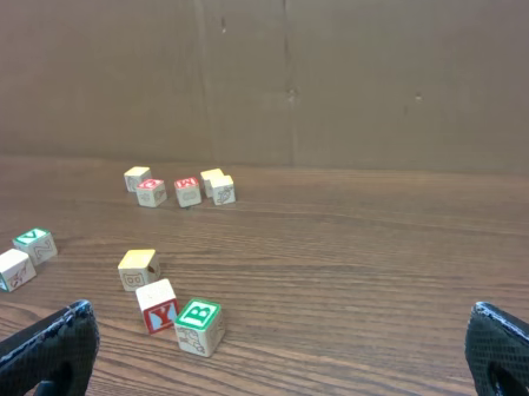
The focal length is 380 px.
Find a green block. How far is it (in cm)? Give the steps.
Position in the image: (197, 315)
Endpoints: (193, 329), (203, 299)
Size in pixels = √((203 − 193)² + (329 − 299)²) = 32 px
True size ≈ 2.7 cm
Depth = focal length × true size ÷ size in pixels = 380 × 2.7 ÷ 32 = 32.1 cm
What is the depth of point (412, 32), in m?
0.518
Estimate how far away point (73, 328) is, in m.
0.084
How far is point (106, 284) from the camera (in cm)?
40.4
